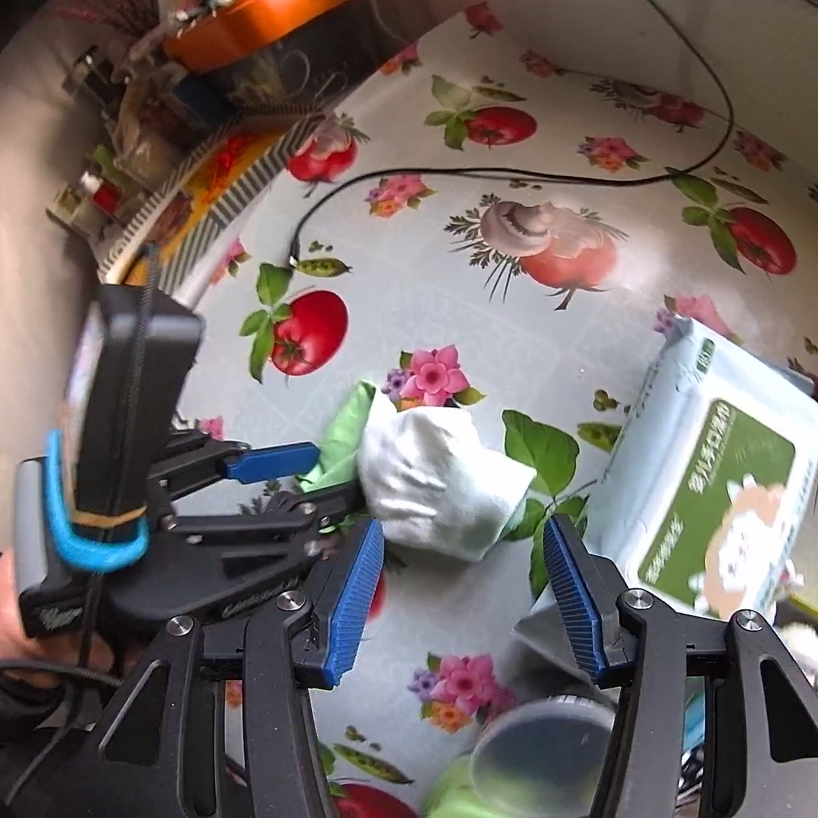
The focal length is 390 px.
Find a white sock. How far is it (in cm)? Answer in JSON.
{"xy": [435, 479], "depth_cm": 17.7}
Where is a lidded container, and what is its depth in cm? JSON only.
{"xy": [538, 747], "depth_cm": 11.9}
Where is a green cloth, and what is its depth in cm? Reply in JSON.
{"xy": [344, 429], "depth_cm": 22.7}
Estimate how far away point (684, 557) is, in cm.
12.1
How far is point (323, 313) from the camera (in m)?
0.26
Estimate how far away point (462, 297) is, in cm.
24.2
